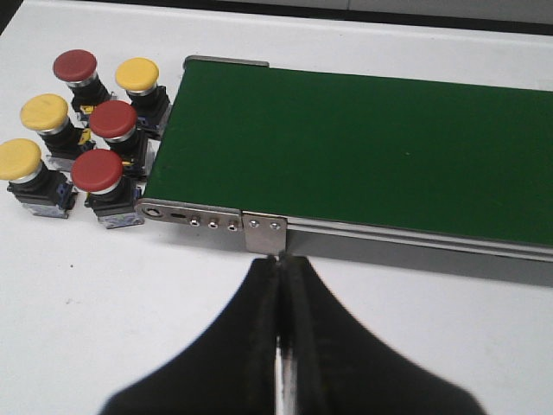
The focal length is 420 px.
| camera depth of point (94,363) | 13 inches |
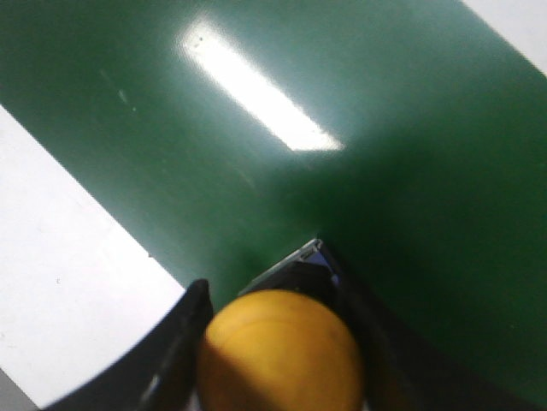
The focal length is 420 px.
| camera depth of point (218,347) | 3 inches |
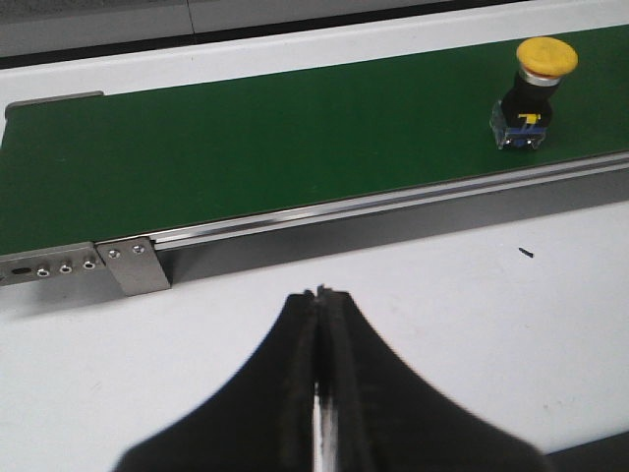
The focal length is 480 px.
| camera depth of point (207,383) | 13 inches |
